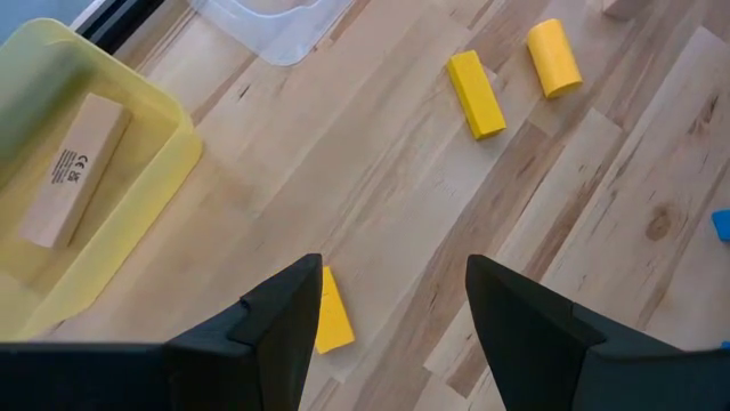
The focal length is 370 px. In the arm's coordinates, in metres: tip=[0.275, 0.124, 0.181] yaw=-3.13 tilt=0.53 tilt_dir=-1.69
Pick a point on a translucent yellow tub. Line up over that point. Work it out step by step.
Translucent yellow tub: at (54, 66)
Going straight down, the gripper lands at: (364, 274)
Error right in the picture ≈ -0.233 m
Error up in the picture ≈ 0.153 m
Picture right, in the arm's axes = (cos(yaw), sin(yaw)) = (cos(-3.13), sin(-3.13)) = (-1.000, -0.012)
Picture up, in the arm's axes = (-sin(yaw), cos(yaw)) = (0.012, -1.000)
Move = error right * picture right + error up * picture up = -0.233 * (-1.000, -0.012) + 0.153 * (0.012, -1.000) = (0.235, -0.150) m
Goal = tip + move = (0.275, 0.124) + (0.235, -0.150) = (0.510, -0.026) m
Length of the move = sqrt(0.235^2 + (-0.150)^2) = 0.279 m
Lined up to begin with (within 0.02 m)? 0.279 >= 0.02, so no
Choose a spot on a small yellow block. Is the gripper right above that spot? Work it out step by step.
Small yellow block: at (335, 336)
Going straight down, the gripper lands at: (364, 274)
Error right in the picture ≈ -0.023 m
Error up in the picture ≈ -0.047 m
Picture right, in the arm's axes = (cos(yaw), sin(yaw)) = (cos(-3.13), sin(-3.13)) = (-1.000, -0.012)
Picture up, in the arm's axes = (-sin(yaw), cos(yaw)) = (0.012, -1.000)
Move = error right * picture right + error up * picture up = -0.023 * (-1.000, -0.012) + (-0.047) * (0.012, -1.000) = (0.022, 0.047) m
Goal = tip + move = (0.275, 0.124) + (0.022, 0.047) = (0.297, 0.171) m
Length of the move = sqrt(0.022^2 + 0.047^2) = 0.052 m
Lined up (within 0.02 m)? 0.052 >= 0.02, so no
